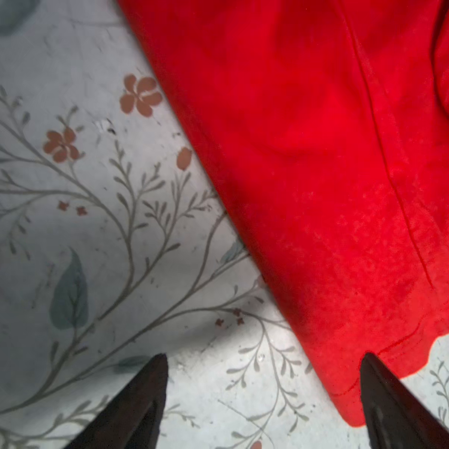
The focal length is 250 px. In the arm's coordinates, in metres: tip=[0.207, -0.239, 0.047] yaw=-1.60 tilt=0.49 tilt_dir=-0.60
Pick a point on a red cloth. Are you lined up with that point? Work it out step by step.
Red cloth: pixel (393, 130)
Where the gripper would land: (240, 327)
Offset right in the picture ≈ 0.076 m
Offset up in the picture ≈ 0.094 m
Picture right, in the arm's axes = (cos(yaw), sin(yaw)) = (cos(-1.60), sin(-1.60)) = (-0.029, -1.000)
Picture up, in the arm's axes = (-sin(yaw), cos(yaw)) = (1.000, -0.029)
Move = offset right * picture right + offset up * picture up = 0.076 * (-0.029, -1.000) + 0.094 * (1.000, -0.029) = (0.092, -0.079) m
New position = tip + move = (0.207, -0.239) + (0.092, -0.079) = (0.299, -0.318) m
Length of the move = sqrt(0.092^2 + (-0.079)^2) = 0.121 m
Lined up (within 0.02 m)? 0.121 >= 0.02, so no
